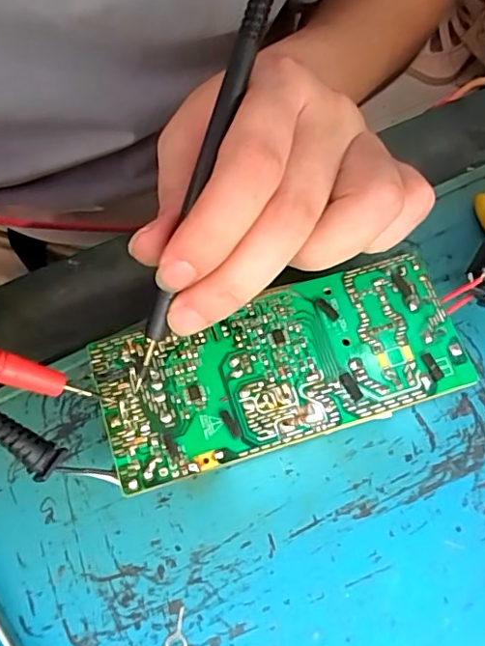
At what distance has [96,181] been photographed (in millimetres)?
374

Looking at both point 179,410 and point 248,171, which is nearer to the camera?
point 248,171

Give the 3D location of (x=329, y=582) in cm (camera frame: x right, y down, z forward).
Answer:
(3.1, 9.3, 19.7)

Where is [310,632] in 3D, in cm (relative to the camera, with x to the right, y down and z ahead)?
(2.4, 10.7, 19.1)

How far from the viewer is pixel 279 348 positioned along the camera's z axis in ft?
0.665

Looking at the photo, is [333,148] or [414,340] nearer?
[333,148]

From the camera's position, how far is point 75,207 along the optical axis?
38.2 cm

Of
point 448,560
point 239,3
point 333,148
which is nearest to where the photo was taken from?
point 333,148

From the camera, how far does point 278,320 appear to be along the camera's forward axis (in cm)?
20.7

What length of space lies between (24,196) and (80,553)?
255 mm

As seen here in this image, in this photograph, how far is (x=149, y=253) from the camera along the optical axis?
180 millimetres

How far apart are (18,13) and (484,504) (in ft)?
0.961

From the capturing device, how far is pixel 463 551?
202mm

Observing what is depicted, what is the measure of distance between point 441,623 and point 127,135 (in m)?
0.298

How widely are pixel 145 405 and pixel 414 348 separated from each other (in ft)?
0.332

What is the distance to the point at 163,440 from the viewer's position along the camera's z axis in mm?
189

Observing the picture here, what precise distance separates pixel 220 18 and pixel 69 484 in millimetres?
237

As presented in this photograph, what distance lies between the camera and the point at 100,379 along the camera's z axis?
0.195m

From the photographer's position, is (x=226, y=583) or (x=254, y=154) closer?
(x=254, y=154)

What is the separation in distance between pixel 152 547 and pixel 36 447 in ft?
0.188

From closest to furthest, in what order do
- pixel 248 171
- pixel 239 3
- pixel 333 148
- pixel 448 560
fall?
1. pixel 248 171
2. pixel 333 148
3. pixel 448 560
4. pixel 239 3

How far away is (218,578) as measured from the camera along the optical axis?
0.195 meters

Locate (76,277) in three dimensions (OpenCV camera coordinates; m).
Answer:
(-0.071, -0.020, 0.234)
